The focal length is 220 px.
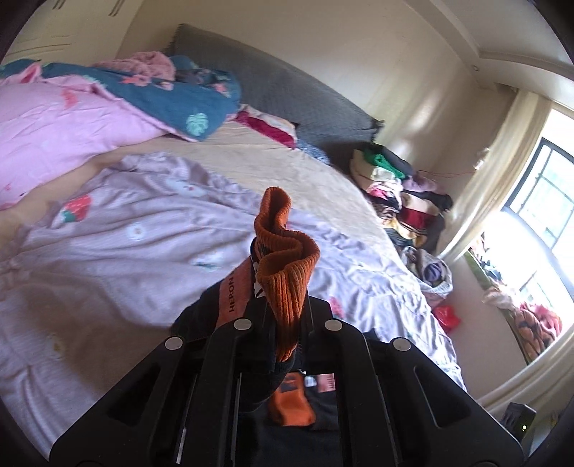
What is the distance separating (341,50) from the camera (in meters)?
1.564

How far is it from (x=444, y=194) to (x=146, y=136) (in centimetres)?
231.6

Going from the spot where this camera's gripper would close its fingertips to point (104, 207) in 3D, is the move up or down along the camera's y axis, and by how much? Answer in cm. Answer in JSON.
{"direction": "up", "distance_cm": 7.6}

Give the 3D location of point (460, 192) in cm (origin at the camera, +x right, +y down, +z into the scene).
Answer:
(175.3, -36.6, 169.4)

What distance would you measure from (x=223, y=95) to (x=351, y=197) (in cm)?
93.9

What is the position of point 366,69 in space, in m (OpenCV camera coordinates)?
(0.790, -1.580, 1.674)

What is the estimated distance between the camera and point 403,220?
5.484 feet

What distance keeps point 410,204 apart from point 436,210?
397 mm

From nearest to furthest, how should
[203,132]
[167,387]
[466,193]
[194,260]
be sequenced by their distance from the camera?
1. [167,387]
2. [194,260]
3. [203,132]
4. [466,193]

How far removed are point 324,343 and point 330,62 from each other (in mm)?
2291

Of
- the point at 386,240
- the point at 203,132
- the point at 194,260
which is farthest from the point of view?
the point at 386,240

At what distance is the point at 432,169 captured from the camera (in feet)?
7.342

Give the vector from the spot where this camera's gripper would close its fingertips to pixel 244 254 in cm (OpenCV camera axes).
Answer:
(-8.2, 1.5, 30.2)

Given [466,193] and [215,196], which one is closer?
[215,196]

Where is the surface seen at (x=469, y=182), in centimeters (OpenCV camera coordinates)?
(175.0, -44.3, 153.8)

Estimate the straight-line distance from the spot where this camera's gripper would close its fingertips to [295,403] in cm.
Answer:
22.9

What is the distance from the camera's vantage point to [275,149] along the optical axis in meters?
1.283

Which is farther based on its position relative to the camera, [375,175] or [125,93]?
[375,175]

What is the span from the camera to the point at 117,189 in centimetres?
35.7

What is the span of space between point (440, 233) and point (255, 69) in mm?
2167

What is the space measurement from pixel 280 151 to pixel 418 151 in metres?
1.870

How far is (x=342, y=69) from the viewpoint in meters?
1.676

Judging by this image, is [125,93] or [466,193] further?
[466,193]

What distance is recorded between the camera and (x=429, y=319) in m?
0.639

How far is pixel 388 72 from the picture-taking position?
5.495 ft

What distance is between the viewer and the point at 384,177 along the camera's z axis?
157.7 cm

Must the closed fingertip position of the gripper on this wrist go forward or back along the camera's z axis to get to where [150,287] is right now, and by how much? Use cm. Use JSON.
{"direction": "forward", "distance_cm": 13.5}
